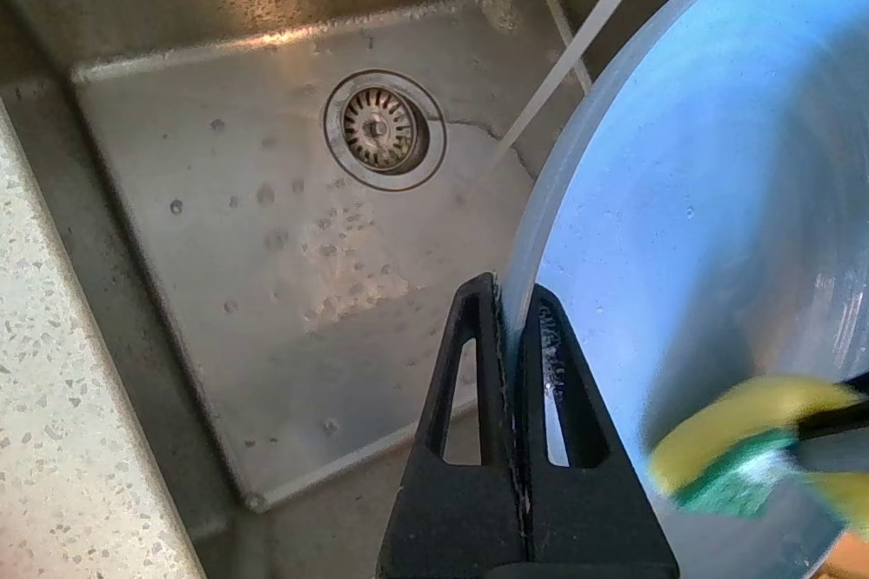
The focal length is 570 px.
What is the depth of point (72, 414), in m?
0.236
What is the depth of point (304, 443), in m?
0.473
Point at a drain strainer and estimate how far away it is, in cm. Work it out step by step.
Position in the image: (383, 120)
Edge pixels: (325, 131), (444, 131)
Apparent size = 444 - 325 = 119 px
Physical size ~ 11.6 cm
Depth = focal length * physical size / apparent size = 570 * 11.6 / 119 = 55.6 cm
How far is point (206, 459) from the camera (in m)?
0.437
